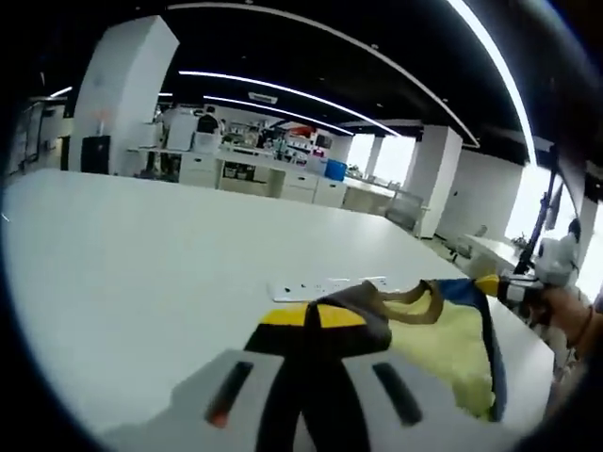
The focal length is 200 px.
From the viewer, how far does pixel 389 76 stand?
2.49m

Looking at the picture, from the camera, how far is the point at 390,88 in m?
2.94

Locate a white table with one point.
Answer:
(122, 282)

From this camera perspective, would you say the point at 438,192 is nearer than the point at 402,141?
Yes

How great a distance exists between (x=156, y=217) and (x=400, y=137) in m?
6.29

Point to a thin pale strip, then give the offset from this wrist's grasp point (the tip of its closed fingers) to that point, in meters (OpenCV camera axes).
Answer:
(325, 285), offset (0.033, 0.076, 0.251)

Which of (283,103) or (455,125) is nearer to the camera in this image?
(455,125)

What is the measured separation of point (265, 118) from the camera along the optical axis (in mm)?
5634

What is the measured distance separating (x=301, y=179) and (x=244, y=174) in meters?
2.66

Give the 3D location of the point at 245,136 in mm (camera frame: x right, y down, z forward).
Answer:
(-1882, -2482, 5221)

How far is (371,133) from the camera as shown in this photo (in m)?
5.60

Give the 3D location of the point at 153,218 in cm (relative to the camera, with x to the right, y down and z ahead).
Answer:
(-41.0, -0.6, 40.1)

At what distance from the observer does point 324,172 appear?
8.725 ft

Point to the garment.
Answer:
[443, 343]

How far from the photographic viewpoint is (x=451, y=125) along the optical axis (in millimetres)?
3213

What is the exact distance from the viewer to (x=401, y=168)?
5113 millimetres

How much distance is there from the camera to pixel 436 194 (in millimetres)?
3642

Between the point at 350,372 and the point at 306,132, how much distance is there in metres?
5.74

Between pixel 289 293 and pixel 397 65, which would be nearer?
pixel 289 293

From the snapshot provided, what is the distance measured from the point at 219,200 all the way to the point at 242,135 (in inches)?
212.13
